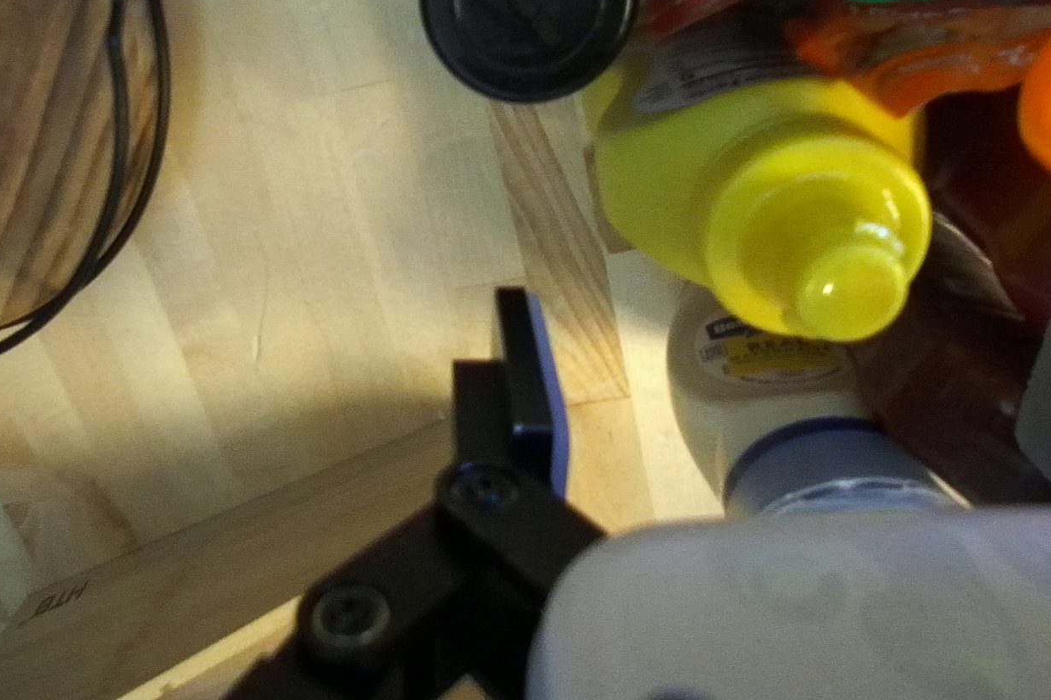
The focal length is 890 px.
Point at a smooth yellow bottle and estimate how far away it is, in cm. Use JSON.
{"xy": [759, 183], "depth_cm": 16.2}
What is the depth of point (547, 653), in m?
0.07
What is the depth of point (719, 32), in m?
0.20
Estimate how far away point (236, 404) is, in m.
0.36
